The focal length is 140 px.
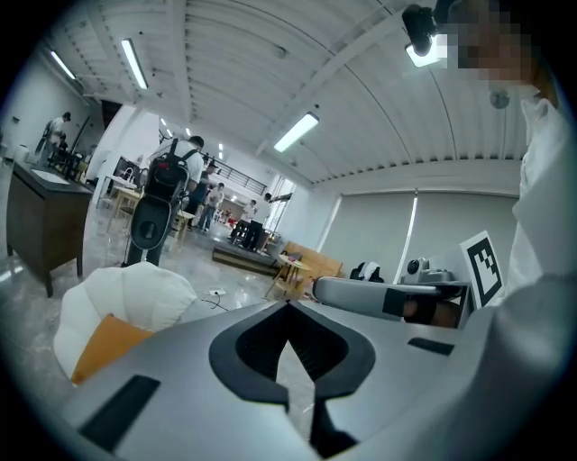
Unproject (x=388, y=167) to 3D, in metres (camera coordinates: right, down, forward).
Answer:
(1.869, -1.190, 2.047)

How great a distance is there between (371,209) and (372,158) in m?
0.964

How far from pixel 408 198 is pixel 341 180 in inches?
61.89

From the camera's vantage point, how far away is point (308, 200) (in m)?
4.038

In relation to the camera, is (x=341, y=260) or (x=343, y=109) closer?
(x=343, y=109)

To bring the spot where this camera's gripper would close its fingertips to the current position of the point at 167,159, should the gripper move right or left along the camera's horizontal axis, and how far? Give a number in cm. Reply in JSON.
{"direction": "left", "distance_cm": 108.4}

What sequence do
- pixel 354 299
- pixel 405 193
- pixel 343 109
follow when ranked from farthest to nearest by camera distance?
pixel 405 193, pixel 343 109, pixel 354 299

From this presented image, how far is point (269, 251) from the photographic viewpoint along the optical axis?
4434 millimetres

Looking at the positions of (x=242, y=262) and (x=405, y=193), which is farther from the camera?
(x=242, y=262)

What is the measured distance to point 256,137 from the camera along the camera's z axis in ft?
9.064

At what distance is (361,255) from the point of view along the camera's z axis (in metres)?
2.296

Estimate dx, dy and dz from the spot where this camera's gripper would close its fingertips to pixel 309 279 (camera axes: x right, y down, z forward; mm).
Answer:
(433, 890, 2433)

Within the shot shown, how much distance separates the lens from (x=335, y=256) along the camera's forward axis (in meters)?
2.739

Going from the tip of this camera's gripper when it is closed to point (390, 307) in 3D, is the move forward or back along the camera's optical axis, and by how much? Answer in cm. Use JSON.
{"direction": "back", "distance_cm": 3.0}

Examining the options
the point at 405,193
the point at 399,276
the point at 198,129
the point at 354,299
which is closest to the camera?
the point at 354,299

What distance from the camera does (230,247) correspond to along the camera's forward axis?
10.705 feet

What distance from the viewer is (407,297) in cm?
7.4

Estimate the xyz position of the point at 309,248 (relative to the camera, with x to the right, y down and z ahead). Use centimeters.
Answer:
(53.7, 42.3, 318.1)

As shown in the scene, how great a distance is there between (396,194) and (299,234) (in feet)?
8.249

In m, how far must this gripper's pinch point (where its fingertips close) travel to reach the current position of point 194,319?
0.849

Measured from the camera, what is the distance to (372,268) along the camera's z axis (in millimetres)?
1771

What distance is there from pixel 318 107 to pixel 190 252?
337.4cm

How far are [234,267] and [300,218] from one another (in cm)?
232.8

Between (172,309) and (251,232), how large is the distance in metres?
3.171

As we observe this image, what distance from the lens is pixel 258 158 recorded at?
322.7cm

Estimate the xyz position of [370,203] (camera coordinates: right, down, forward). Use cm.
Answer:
(171.3, -57.6, 250.0)

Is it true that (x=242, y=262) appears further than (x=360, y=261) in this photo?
Yes
